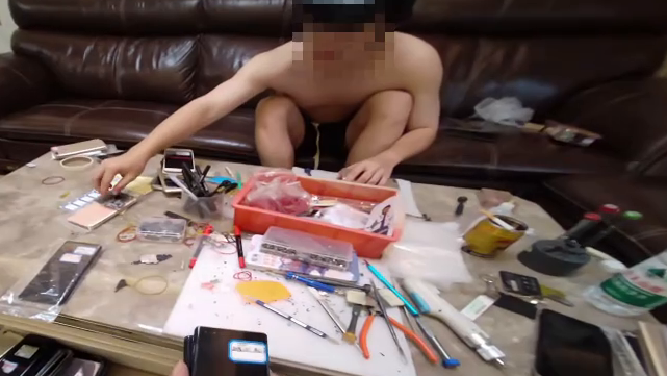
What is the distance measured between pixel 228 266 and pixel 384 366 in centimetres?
27.8

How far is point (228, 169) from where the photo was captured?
0.891 m

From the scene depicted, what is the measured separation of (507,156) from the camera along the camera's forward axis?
1437mm

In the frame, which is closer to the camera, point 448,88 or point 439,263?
point 439,263

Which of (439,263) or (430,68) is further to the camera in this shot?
(430,68)

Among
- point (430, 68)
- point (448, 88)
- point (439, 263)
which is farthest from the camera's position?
point (448, 88)

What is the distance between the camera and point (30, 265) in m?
0.393

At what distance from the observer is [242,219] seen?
0.605m

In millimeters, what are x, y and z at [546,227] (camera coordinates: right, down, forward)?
(437, 137, 976)

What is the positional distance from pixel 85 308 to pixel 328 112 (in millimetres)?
958

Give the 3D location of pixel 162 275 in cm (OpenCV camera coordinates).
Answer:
(-26.5, 18.6, 46.4)

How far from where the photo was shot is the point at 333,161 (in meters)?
1.264

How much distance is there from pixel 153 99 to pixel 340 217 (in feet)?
4.393

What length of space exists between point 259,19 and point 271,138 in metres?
0.794

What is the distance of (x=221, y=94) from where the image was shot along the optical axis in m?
0.788

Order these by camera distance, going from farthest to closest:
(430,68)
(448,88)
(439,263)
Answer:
(448,88)
(430,68)
(439,263)

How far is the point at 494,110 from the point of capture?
1754 millimetres

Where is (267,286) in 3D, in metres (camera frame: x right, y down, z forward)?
(-0.094, 0.204, 0.501)

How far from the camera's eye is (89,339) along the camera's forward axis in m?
0.453

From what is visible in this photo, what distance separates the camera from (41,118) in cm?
112.2

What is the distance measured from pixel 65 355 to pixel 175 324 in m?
0.420

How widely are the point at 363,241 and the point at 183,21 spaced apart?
4.697 feet
